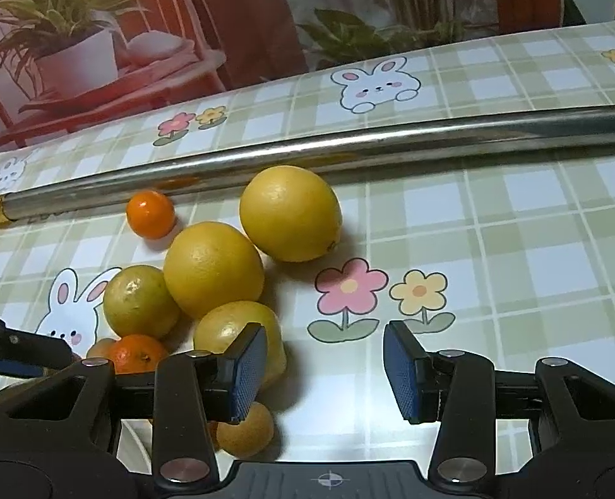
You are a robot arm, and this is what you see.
farthest of the lone mandarin near (151, 214) and the checked worktop near (566, 260) = The lone mandarin.
the lone mandarin near (151, 214) → the checked worktop near (566, 260) length = 295 millimetres.
how much farther the point at (42, 214) is than the point at (133, 328) = 162 millimetres.
the point at (59, 27) compared to the point at (560, 171), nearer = The point at (560, 171).
the point at (415, 193) camera depth = 323 millimetres.
estimated depth of the point at (344, 409) = 237 millimetres.
the point at (238, 200) depth value = 376 millimetres.
